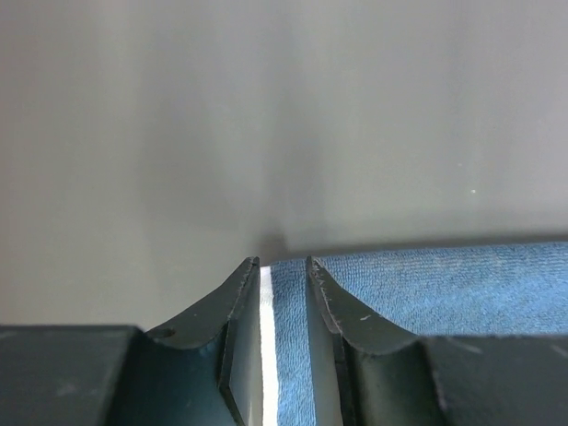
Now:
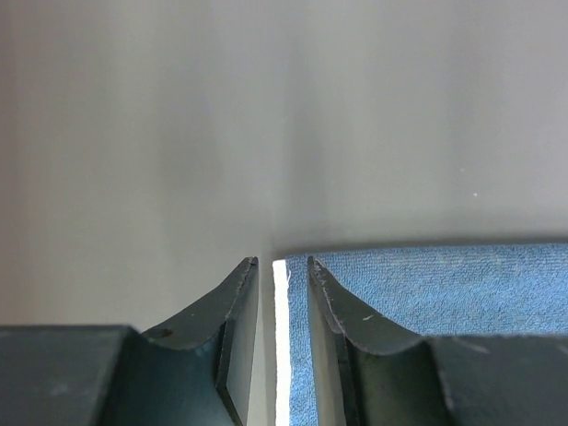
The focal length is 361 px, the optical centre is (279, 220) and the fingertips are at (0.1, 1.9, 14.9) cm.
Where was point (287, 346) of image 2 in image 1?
[274, 360]
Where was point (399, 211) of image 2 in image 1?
[394, 211]
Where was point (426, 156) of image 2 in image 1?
[422, 150]
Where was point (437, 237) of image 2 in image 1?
[434, 238]
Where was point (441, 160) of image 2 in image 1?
[437, 155]
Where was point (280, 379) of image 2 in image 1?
[266, 395]
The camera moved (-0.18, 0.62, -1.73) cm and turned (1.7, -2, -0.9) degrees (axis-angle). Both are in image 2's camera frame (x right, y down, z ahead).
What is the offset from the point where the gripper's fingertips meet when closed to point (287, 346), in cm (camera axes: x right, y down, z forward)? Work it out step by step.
In image 1: (274, 360)
Lens distortion: small
With the camera's turn undone = (274, 360) rotated by (-1.7, 2, 0.9) degrees = (284, 372)
Shift in y = 372 - 346 = 26 px
Pixels from centre = 372 - 220 = 152 px
Depth = (focal length * move down - pixels from centre * move ahead) / shift = (361 * 0.62 - 152 * (-1.73)) / 26 = (223.82 - (-262.96)) / 26 = 486.78 / 26 = 18.7 cm
Right of the camera = (x - centre x) * depth / focal length = (287 - 279) * 18.7 / 361 = 0.4 cm
Down from the camera = (y - centre y) * depth / focal length = (346 - 220) * 18.7 / 361 = 6.5 cm
From the fingertips = (right, down, depth) - fingertips = (0.4, 6.5, 18.7) - (0.1, 1.9, 14.9) = (0.3, 4.6, 3.8) cm
Would the fingertips close on that exact spot? no
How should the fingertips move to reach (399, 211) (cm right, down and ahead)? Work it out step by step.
In image 1: (394, 211)
Lens distortion: small
With the camera's turn undone = (394, 211) rotated by (-1.7, 2, 0.9) degrees = (408, 224)
Shift in y = 224 - 211 = 13 px
Pixels from centre = 224 - 220 = 4 px
Depth = (focal length * move down - pixels from centre * move ahead) / shift = (361 * 0.62 - 4 * (-1.73)) / 13 = (223.82 - (-6.92)) / 13 = 230.74 / 13 = 17.7 cm
Right of the camera = (x - centre x) * depth / focal length = (399 - 279) * 17.7 / 361 = 5.9 cm
Down from the camera = (y - centre y) * depth / focal length = (211 - 220) * 17.7 / 361 = -0.4 cm
From the fingertips = (right, down, depth) - fingertips = (5.9, -0.4, 17.7) - (0.1, 1.9, 14.9) = (5.8, -2.3, 2.8) cm
Would the fingertips close on that exact spot? no
